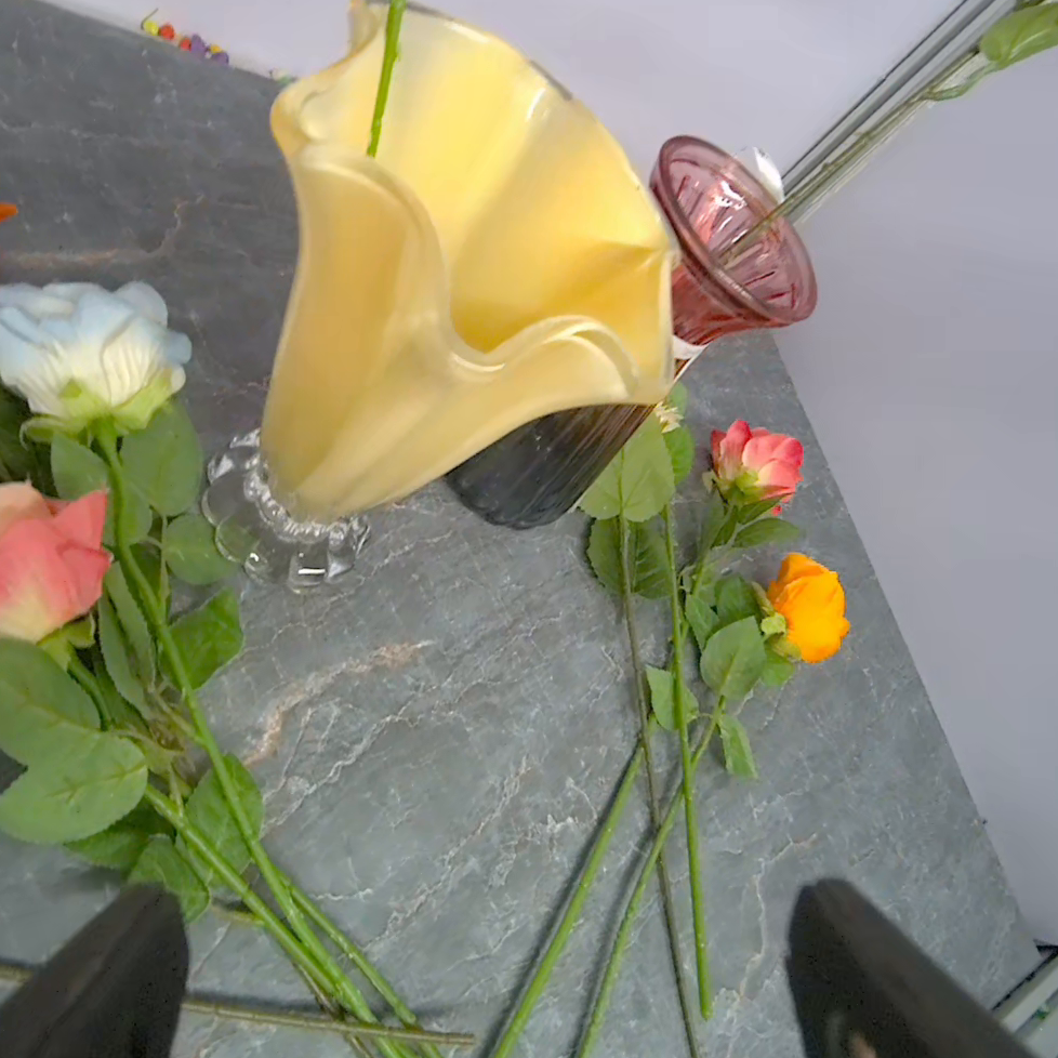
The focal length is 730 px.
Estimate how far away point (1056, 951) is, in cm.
59.9
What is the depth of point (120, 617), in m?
0.283
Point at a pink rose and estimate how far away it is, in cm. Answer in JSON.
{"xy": [8, 577], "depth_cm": 26.1}
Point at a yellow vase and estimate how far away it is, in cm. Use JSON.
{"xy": [477, 215], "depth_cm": 29.3}
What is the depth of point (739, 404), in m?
0.693
